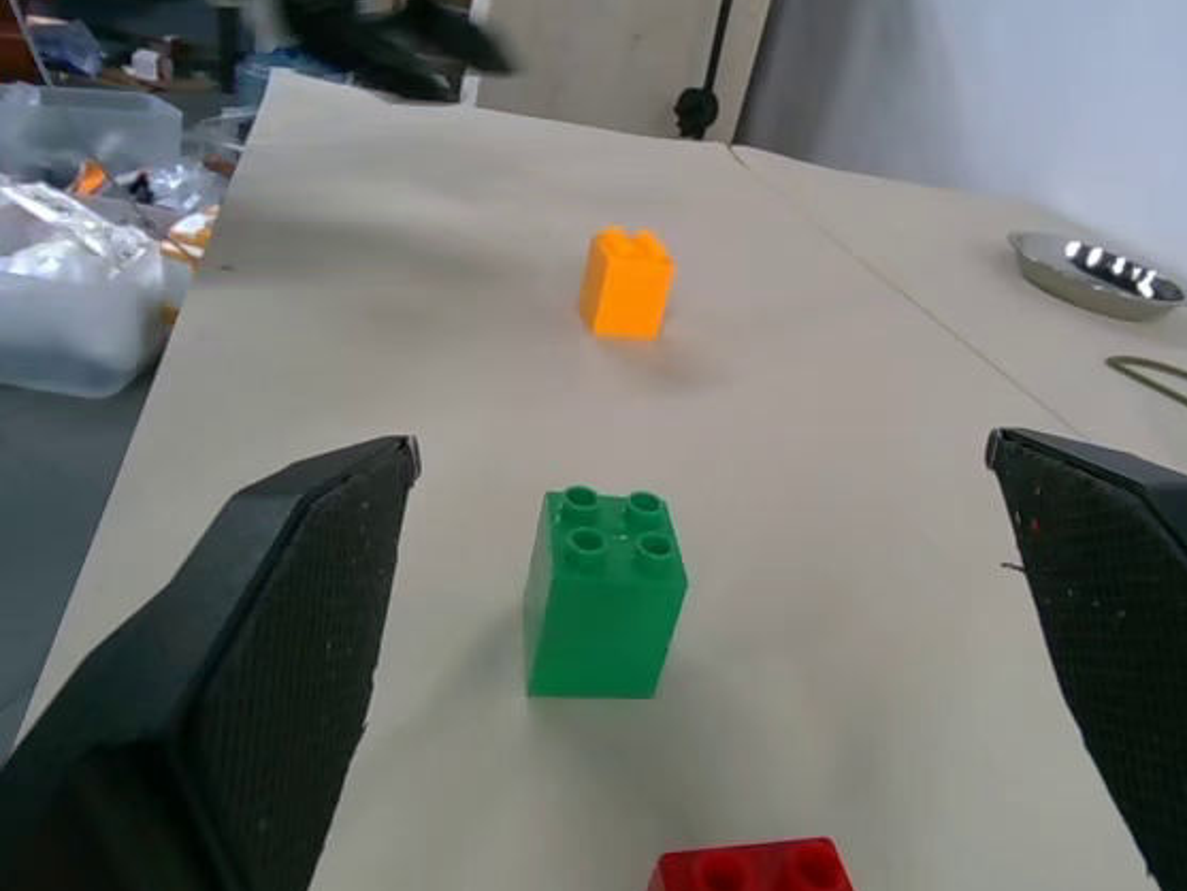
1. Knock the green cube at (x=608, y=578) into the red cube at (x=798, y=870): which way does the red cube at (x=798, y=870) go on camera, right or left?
Right
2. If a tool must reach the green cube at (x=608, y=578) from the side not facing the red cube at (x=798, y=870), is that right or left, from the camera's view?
Left
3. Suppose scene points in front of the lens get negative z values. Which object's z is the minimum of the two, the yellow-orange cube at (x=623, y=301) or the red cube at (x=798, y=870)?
The yellow-orange cube
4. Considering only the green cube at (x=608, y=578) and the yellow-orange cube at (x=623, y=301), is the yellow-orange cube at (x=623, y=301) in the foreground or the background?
The background
